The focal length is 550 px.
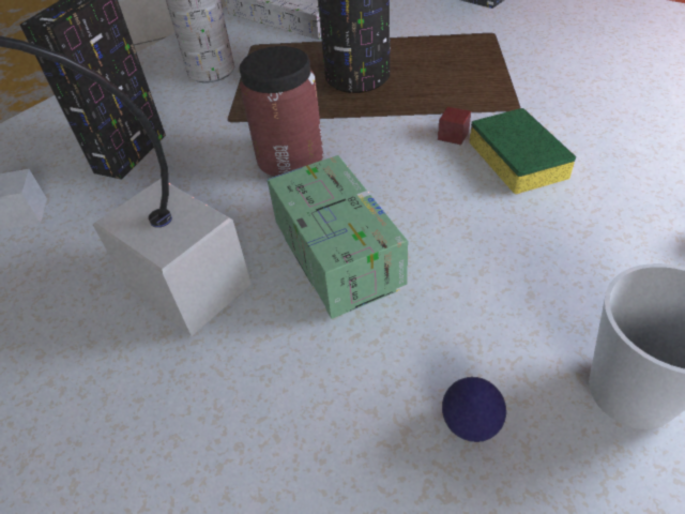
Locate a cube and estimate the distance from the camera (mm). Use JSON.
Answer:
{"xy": [454, 125], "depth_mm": 597}

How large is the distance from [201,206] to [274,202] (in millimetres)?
82

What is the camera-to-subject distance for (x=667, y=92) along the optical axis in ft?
2.149

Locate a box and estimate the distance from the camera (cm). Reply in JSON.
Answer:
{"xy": [280, 14], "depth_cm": 82.6}

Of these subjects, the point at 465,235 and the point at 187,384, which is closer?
the point at 187,384

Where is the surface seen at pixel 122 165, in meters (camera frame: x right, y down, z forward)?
(-0.242, -0.101, 0.605)

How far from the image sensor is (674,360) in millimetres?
387

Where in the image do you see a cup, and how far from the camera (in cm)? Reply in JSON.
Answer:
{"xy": [655, 331], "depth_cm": 38.9}

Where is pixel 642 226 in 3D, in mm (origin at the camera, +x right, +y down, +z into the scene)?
(277, -28, 507)

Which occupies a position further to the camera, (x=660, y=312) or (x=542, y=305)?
(x=542, y=305)

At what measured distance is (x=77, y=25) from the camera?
20.07 inches

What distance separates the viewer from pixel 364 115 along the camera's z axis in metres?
0.665

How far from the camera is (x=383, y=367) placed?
1.390 ft

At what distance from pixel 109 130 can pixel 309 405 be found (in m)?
0.369

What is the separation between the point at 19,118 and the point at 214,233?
465 millimetres

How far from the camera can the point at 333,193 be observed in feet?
1.573

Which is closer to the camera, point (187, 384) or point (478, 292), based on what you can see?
point (187, 384)

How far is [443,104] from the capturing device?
66.9 centimetres

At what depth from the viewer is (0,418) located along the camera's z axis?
16.39 inches

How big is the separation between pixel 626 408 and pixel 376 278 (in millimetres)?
199
